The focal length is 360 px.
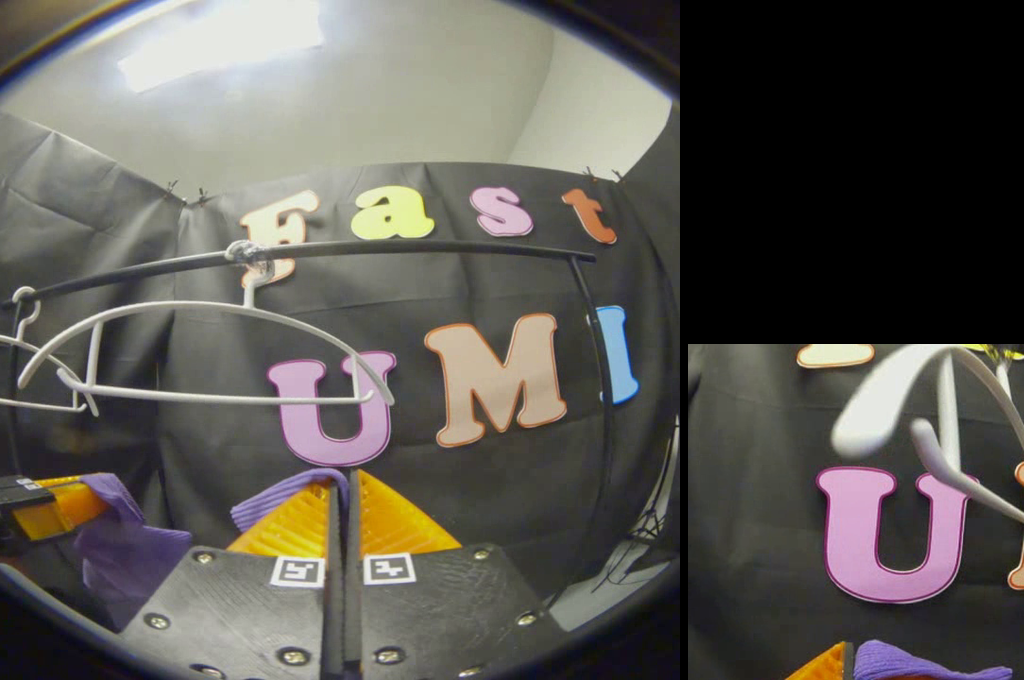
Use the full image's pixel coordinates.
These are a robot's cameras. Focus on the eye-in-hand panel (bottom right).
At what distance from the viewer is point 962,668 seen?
0.64 meters

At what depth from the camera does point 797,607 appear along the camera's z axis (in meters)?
0.62

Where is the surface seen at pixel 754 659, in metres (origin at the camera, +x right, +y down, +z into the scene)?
(-0.187, 0.319, 0.597)

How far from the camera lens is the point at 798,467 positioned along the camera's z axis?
2.141 ft

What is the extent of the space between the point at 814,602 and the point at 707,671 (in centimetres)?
26.8

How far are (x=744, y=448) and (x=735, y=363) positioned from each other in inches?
8.55

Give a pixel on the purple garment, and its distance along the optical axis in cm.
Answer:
(927, 672), 11.6 cm

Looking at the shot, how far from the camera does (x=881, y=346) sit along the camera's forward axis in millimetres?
652

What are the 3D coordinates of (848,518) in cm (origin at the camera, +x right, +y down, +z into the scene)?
(-1.4, 1.4, 64.7)

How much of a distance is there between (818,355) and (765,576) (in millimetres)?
503

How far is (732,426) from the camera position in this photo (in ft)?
2.15

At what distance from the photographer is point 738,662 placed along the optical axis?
1.939 ft

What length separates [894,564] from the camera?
65.1 centimetres

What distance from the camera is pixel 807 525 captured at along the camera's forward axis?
647mm

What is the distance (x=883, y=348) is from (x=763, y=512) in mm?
442
